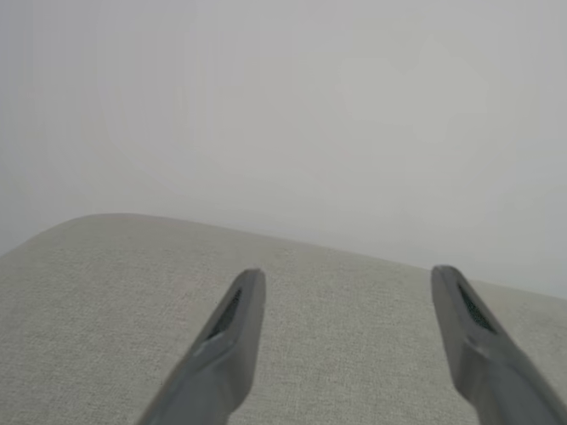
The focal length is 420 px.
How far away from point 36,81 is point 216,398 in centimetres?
73.9

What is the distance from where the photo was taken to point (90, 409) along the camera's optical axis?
0.276m

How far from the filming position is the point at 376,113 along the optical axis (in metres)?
0.615

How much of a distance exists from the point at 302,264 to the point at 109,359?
0.216 m

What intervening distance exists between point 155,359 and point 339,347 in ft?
0.455

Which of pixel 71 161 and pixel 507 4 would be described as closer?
pixel 507 4

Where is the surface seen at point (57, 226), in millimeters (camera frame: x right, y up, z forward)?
(-255, -16, 524)

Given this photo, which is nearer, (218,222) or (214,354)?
(214,354)

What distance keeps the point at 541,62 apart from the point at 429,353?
460 mm

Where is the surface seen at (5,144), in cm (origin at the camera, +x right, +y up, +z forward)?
(-43.8, 10.8, 73.7)

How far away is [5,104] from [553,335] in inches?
32.27

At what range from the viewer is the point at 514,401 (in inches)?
2.52

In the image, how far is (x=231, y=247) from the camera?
498mm

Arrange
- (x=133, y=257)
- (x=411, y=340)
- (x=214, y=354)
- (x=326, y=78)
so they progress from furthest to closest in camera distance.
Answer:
(x=326, y=78), (x=133, y=257), (x=411, y=340), (x=214, y=354)

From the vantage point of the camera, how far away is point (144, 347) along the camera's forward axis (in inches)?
12.89

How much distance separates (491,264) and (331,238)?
280 mm

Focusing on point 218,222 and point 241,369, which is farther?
point 218,222

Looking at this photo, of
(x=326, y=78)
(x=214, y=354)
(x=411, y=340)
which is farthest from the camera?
(x=326, y=78)

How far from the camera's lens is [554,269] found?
661 millimetres

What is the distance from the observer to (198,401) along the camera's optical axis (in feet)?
0.243

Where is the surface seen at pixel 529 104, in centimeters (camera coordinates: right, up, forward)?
(36.1, 16.2, 57.1)

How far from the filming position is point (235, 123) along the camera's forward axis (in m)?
0.661

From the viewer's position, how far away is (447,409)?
0.947ft
